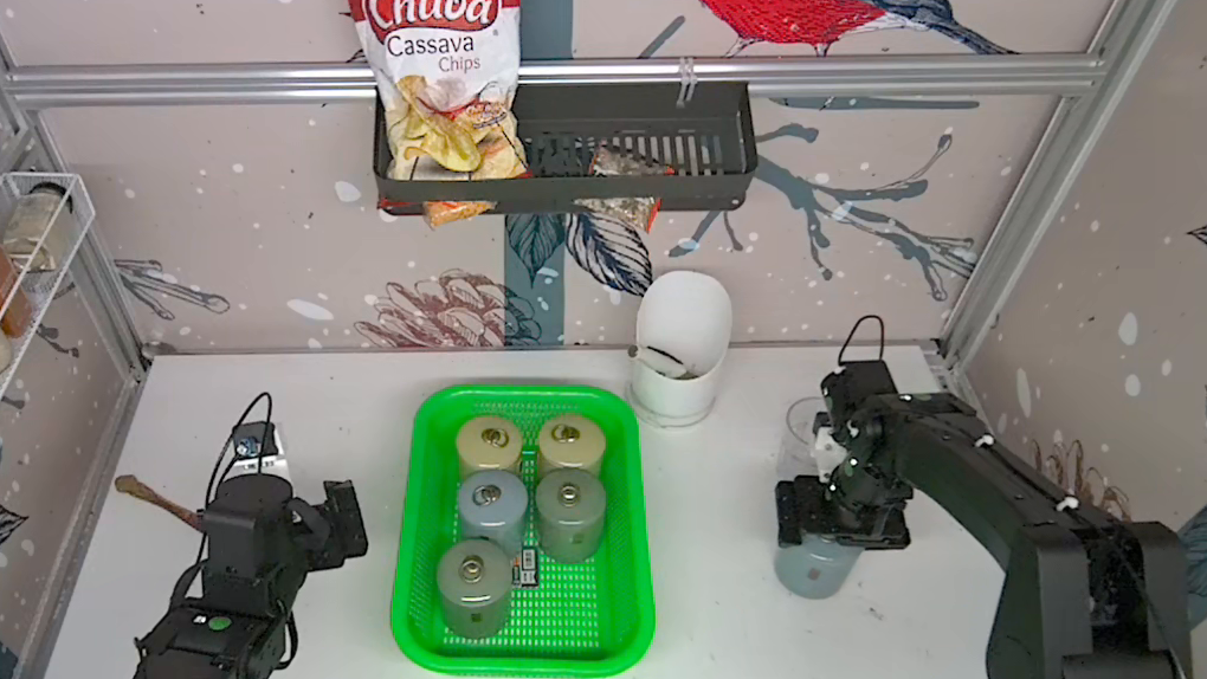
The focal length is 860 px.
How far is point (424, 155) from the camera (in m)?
0.873
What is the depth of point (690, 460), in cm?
111.2
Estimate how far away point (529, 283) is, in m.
1.210
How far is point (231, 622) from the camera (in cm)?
61.9
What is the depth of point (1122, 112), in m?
0.951
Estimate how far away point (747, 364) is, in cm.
123.0
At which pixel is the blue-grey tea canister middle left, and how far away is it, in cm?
(491, 504), 95.0 cm
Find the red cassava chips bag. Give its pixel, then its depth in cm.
(447, 72), 85.4 cm
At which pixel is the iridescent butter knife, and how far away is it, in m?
(123, 483), 1.094 m
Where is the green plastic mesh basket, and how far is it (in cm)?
(437, 421), 103.6 cm
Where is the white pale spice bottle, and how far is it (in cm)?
(34, 227), 86.1 cm
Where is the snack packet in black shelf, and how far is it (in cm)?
(640, 211), 91.1 cm
